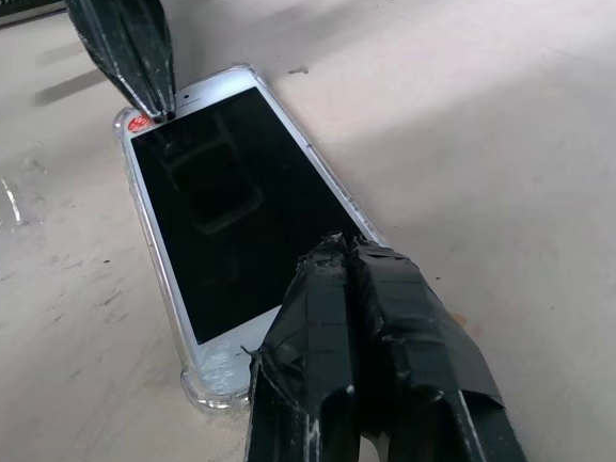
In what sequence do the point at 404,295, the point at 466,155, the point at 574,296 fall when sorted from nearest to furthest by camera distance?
the point at 404,295, the point at 574,296, the point at 466,155

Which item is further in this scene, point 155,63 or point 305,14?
point 305,14

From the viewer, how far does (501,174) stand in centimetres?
11.2

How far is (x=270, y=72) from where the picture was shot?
15.2cm

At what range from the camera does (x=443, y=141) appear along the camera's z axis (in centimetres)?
12.0

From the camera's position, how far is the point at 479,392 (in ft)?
0.186

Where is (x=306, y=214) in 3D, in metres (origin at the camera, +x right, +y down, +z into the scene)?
(0.000, -0.004, 0.113)

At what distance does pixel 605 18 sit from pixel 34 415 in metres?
0.206

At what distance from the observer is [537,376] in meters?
0.083

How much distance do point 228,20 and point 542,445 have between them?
18.0 centimetres

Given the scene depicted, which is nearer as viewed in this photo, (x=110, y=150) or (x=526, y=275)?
(x=526, y=275)

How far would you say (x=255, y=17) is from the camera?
0.574ft

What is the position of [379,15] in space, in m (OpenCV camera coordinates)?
(0.028, -0.084, 0.161)

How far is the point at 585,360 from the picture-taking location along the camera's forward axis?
3.31 inches

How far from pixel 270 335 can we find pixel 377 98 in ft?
0.314

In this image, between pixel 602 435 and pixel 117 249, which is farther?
pixel 117 249

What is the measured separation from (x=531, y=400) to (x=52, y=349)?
11.0 centimetres

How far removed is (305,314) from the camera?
65 millimetres

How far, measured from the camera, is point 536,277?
0.095 m

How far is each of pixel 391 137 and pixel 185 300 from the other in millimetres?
74

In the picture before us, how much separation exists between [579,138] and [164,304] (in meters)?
0.121

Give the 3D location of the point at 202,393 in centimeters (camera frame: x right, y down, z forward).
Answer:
(-2.3, 3.6, 9.2)

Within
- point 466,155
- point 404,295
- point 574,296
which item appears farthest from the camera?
point 466,155
